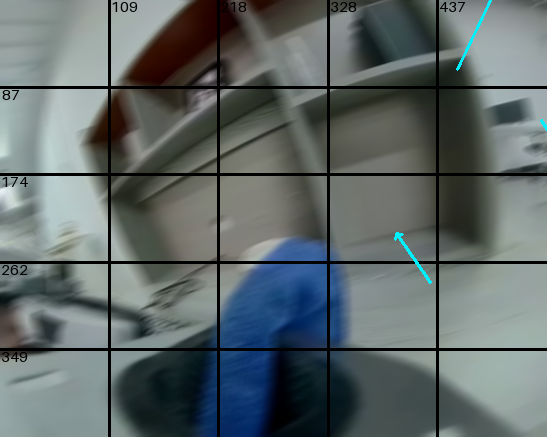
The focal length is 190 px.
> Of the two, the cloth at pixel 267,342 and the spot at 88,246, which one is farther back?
The spot at 88,246.
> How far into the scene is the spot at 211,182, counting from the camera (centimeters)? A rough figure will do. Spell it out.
Forty-seven centimetres.
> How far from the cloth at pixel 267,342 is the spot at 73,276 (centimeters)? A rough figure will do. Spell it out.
One hundred forty-two centimetres.
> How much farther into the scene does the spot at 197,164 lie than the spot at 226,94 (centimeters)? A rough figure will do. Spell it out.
Twenty centimetres.
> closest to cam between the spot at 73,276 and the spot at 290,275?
The spot at 290,275.
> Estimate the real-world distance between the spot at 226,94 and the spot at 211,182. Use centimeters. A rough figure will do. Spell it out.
Twenty-six centimetres.
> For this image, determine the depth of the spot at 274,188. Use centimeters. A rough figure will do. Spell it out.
Forty-three centimetres.
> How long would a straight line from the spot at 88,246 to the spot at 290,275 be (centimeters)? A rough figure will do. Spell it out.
One hundred ninety-nine centimetres.
